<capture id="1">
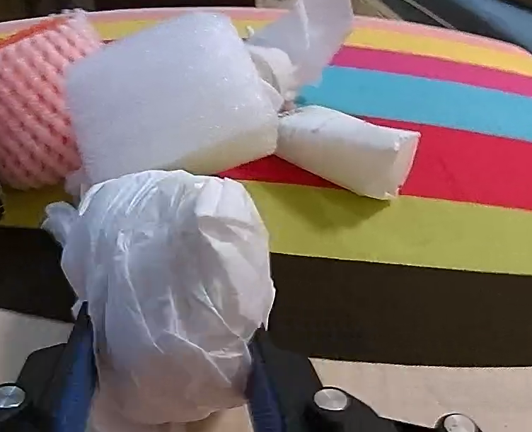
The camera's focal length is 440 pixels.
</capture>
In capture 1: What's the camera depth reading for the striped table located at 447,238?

The distance from the camera to the striped table located at 447,238 comes out to 0.190 m.

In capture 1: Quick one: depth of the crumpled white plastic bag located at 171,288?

The range from the camera to the crumpled white plastic bag located at 171,288 is 0.094 m.

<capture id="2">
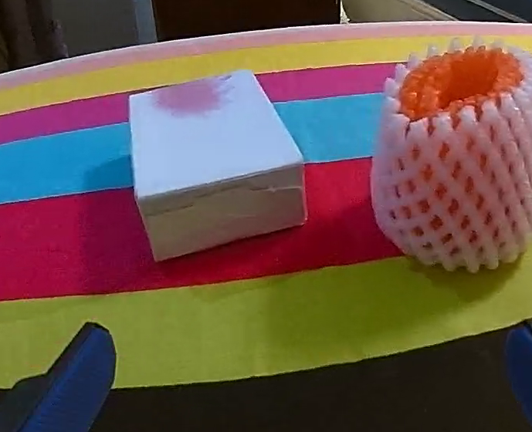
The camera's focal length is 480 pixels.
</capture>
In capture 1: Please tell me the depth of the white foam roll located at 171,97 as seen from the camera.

In camera coordinates, the white foam roll located at 171,97 has a depth of 0.139 m.

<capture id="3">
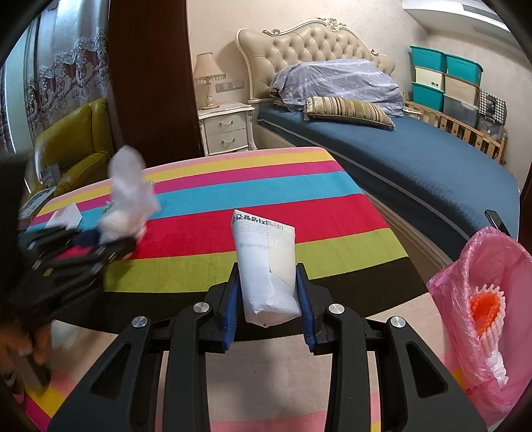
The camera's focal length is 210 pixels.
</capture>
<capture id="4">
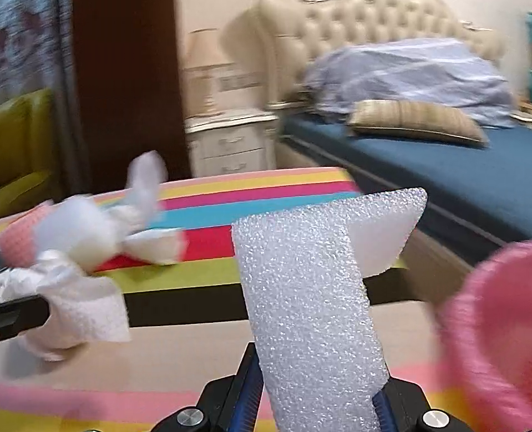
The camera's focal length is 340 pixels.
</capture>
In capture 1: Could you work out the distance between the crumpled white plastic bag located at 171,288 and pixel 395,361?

The estimated distance from pixel 395,361 to the crumpled white plastic bag located at 171,288 is 0.094 m.

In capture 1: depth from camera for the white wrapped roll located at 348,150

The camera sees the white wrapped roll located at 348,150 at a depth of 0.190 m.

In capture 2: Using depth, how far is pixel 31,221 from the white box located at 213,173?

The real-world distance between pixel 31,221 and the white box located at 213,173 is approximately 0.112 m.

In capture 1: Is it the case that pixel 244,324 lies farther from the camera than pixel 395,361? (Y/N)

N

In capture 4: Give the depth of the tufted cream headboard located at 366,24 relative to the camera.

The tufted cream headboard located at 366,24 is at a depth of 1.872 m.

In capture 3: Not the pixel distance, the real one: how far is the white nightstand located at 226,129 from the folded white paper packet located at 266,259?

The estimated distance from the folded white paper packet located at 266,259 to the white nightstand located at 226,129 is 1.520 m.

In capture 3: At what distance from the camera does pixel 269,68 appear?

The distance from the camera to pixel 269,68 is 1.444 m.

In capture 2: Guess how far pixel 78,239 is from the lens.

In camera coordinates, pixel 78,239 has a depth of 0.213 m.

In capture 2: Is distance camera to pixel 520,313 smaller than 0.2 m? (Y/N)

Y

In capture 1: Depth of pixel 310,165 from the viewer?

Along the camera's viewing axis, pixel 310,165 is 0.205 m out.

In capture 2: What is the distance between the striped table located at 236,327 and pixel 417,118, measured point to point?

Going straight from the striped table located at 236,327 to pixel 417,118 covers 0.098 m.

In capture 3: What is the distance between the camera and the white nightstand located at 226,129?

From the lens, the white nightstand located at 226,129 is about 1.421 m away.

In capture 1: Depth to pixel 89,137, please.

Measured from the camera, pixel 89,137 is 0.143 m away.

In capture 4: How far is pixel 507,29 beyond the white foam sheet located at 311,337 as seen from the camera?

Along the optical axis, pixel 507,29 lies beyond the white foam sheet located at 311,337 by 2.113 m.

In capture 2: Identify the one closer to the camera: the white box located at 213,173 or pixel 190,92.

Measured from the camera, the closer of the white box located at 213,173 and pixel 190,92 is the white box located at 213,173.

